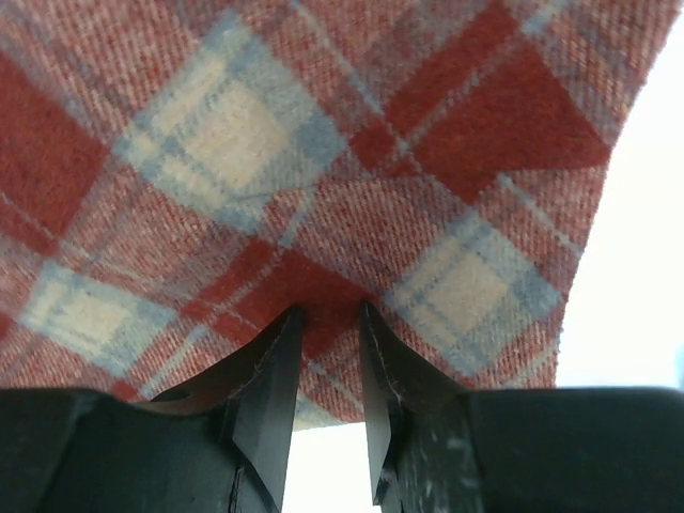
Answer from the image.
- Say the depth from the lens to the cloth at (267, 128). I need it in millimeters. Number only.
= 118
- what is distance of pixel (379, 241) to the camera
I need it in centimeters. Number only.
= 13.0
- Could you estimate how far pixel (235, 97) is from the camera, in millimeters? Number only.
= 114
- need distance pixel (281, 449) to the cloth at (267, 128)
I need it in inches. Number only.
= 3.4
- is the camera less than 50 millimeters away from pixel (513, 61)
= No
